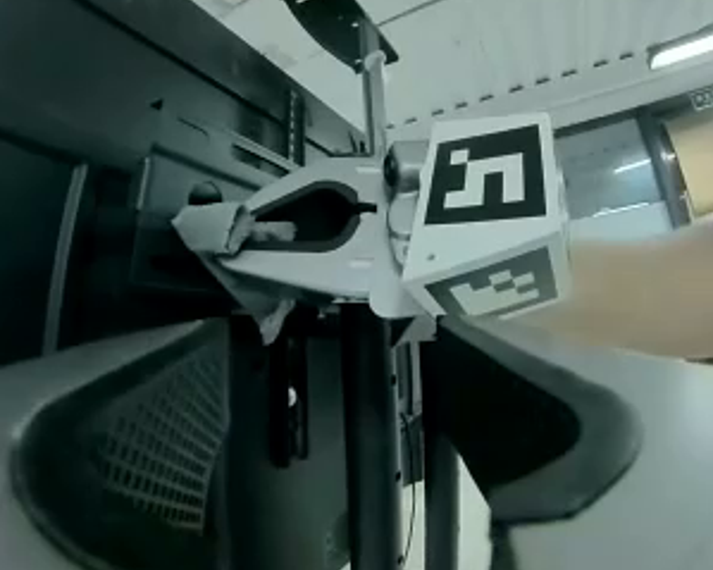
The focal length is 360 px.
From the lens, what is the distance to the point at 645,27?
1.802 metres

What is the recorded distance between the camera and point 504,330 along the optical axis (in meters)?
0.087

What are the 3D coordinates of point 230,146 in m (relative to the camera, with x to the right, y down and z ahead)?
(-0.098, -0.101, 0.251)

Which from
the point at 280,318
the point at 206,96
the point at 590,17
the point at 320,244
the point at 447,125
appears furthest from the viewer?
the point at 590,17

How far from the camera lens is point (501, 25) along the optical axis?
1.834 m

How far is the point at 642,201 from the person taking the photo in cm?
274.2

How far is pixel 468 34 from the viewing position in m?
1.936

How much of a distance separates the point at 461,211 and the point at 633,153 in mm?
3736

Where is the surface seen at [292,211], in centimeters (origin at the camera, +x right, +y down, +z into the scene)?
(-4.3, -4.7, 23.4)

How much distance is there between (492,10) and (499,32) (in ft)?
0.837

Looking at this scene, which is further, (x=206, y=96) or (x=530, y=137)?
(x=206, y=96)

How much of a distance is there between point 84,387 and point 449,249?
0.127 m

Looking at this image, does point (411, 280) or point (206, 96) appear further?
point (206, 96)

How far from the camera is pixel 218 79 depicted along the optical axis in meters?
0.339

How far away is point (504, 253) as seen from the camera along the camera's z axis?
136 mm

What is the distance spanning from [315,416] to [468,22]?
2.361 meters

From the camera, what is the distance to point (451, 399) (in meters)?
0.100

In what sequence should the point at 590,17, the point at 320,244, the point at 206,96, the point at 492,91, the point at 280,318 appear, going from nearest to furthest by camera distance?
the point at 320,244 < the point at 280,318 < the point at 206,96 < the point at 590,17 < the point at 492,91

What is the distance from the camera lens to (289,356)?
38.3 cm

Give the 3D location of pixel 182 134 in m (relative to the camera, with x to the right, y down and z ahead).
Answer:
(-0.119, -0.095, 0.212)

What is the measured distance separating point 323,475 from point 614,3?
111.80 inches

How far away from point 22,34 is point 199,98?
0.180 meters
